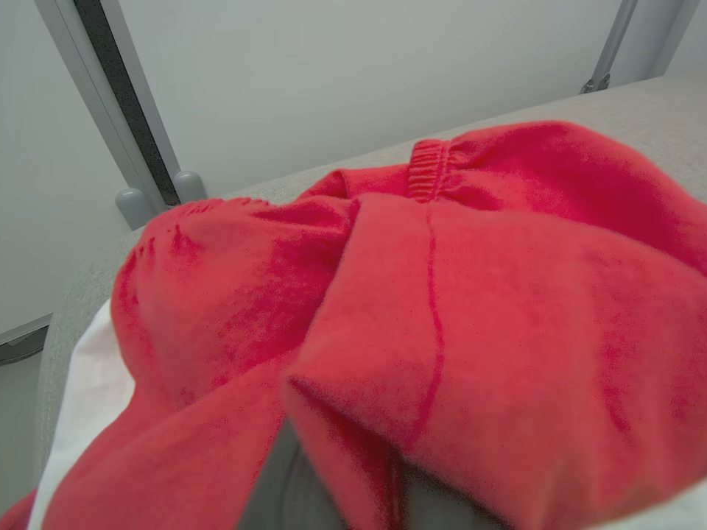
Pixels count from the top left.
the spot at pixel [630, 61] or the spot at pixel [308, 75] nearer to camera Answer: spot at pixel [308, 75]
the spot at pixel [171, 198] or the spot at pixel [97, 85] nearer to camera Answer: spot at pixel [97, 85]
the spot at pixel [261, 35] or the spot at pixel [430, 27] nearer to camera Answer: spot at pixel [261, 35]
